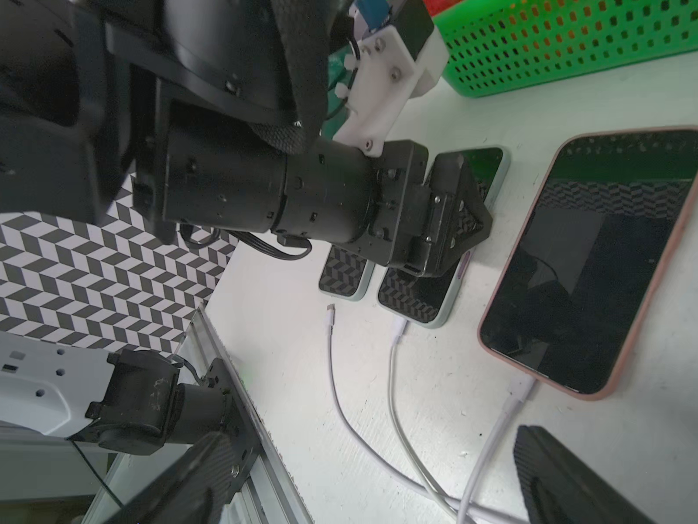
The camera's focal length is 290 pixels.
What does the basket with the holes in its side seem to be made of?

It seems to be made of plastic.

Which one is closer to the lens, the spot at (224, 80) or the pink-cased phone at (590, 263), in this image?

spot at (224, 80)

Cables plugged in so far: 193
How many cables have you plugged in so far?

I have plugged in 193 cables so far.

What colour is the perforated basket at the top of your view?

The basket is bright green.

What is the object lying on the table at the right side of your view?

It is a smartphone with its screen facing up.

